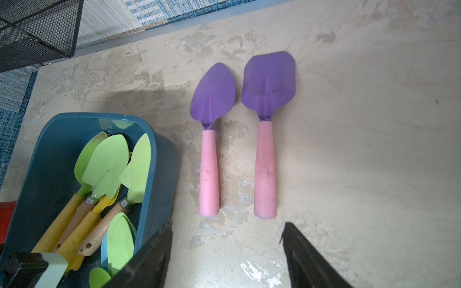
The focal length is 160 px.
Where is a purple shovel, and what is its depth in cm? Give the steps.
Pixel: (269, 74)
Edge pixels: (255, 214), (272, 53)
Apparent size = √((272 − 255)² + (214 − 53)²) = 162 px
True size ≈ 19.7 cm
Distance = focal length × true size / apparent size = 160 × 19.7 / 162 = 19.5 cm
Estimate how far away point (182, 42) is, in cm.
29.7
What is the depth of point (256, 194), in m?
0.18
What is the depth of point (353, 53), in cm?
19.6
